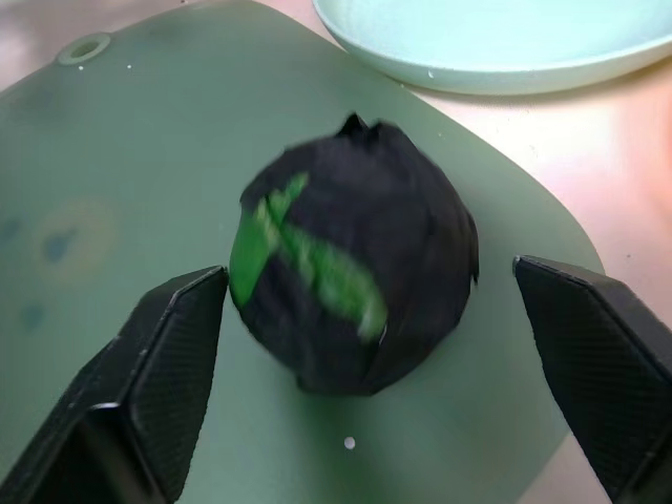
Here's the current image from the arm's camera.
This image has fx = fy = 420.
camera range to the ball at (357, 273)	7.9 cm
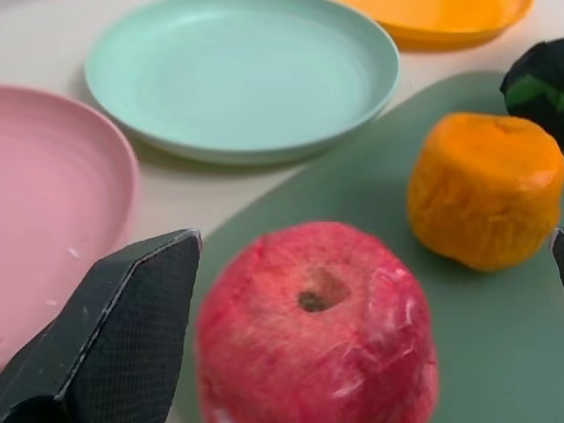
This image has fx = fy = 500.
camera range to the apple at (312, 368)	12.3 cm
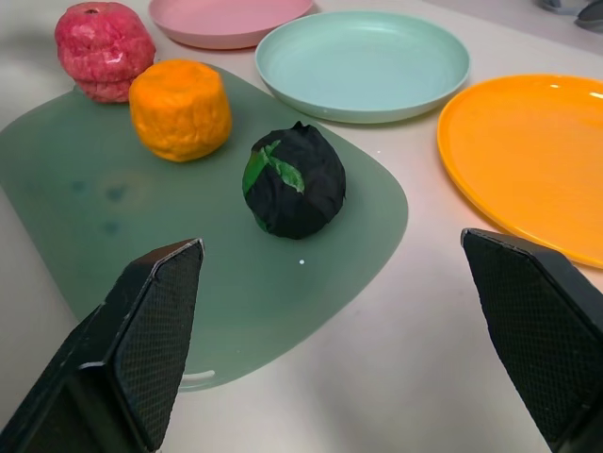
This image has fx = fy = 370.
camera range to the surface at (270, 427)	16.1 cm
